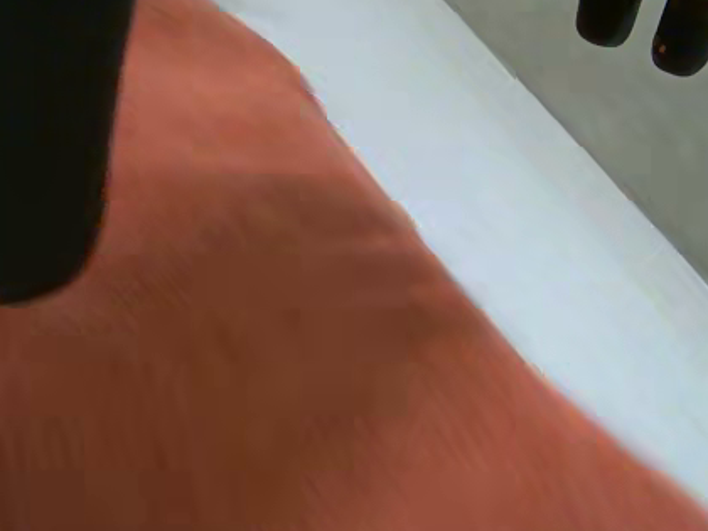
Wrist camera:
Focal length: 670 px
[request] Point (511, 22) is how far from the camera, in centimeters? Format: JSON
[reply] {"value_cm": 70.5}
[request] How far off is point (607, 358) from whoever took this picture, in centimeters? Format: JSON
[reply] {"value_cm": 36.4}
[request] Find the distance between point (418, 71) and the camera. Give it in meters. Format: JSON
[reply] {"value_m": 0.499}
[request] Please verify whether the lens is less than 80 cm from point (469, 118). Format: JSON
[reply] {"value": true}
